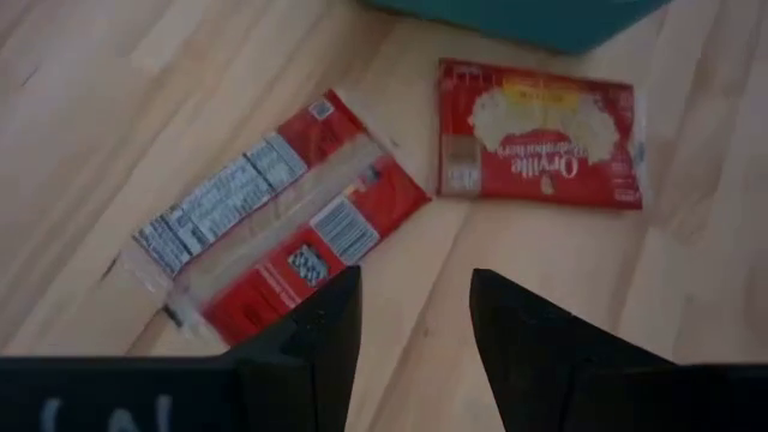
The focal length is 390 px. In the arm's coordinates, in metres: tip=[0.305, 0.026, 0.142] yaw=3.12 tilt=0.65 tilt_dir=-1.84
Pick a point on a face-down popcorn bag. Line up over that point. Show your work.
Face-down popcorn bag: at (282, 216)
Going straight down, the gripper lands at: (363, 310)
Error right in the picture ~ -0.051 m
Error up in the picture ~ 0.055 m
Picture right, in the arm's axes = (cos(yaw), sin(yaw)) = (cos(3.12), sin(3.12)) = (-1.000, 0.022)
Picture up, in the arm's axes = (-sin(yaw), cos(yaw)) = (-0.022, -1.000)
Move = error right * picture right + error up * picture up = -0.051 * (-1.000, 0.022) + 0.055 * (-0.022, -1.000) = (0.050, -0.056) m
Goal = tip + move = (0.305, 0.026) + (0.050, -0.056) = (0.355, -0.030) m
Length of the move = sqrt(0.050**2 + (-0.056)**2) = 0.075 m
Lined up to begin with (within 0.02 m)? 0.075 >= 0.02, so no
